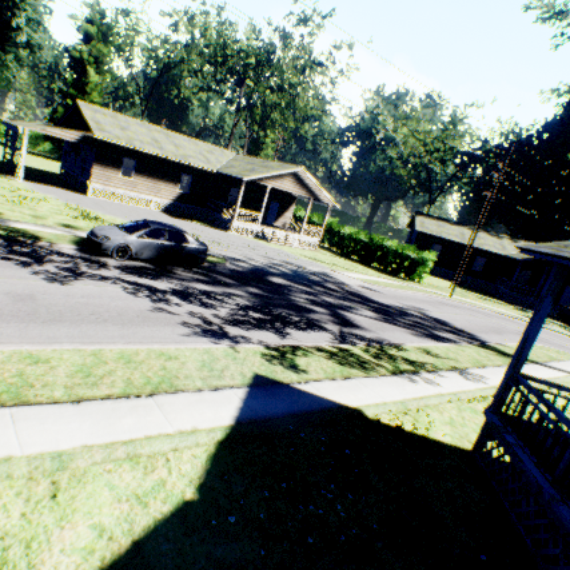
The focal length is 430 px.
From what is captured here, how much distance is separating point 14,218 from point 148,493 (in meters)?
17.5

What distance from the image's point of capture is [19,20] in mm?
47139

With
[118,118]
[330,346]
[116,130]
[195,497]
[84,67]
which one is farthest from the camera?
[84,67]

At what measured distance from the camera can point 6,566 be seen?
3.96m

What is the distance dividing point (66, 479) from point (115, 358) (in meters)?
3.54

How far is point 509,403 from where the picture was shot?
28.6 feet

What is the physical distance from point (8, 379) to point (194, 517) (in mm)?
3980

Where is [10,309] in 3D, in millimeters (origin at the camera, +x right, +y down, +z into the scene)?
(-6400, 572, 9586)

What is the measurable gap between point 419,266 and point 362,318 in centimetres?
2196

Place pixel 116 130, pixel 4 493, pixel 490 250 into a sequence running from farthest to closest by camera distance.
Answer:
pixel 490 250
pixel 116 130
pixel 4 493

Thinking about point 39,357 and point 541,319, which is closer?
point 39,357

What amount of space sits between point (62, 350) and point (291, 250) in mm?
28546

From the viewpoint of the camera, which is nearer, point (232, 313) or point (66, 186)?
point (232, 313)

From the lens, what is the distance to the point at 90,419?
6417 millimetres

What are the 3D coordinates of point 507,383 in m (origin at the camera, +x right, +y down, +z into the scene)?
(4.59, 2.07, 8.98)

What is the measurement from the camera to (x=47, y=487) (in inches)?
198

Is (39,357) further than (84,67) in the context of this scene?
No

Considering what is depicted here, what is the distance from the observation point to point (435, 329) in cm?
2150

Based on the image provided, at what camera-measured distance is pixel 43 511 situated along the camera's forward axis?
4.69 metres

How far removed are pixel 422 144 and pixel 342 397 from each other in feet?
196

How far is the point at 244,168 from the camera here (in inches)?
1457

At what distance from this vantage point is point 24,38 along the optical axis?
163 ft

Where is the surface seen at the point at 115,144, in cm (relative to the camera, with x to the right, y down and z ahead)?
(-1287, -1052, 3229)
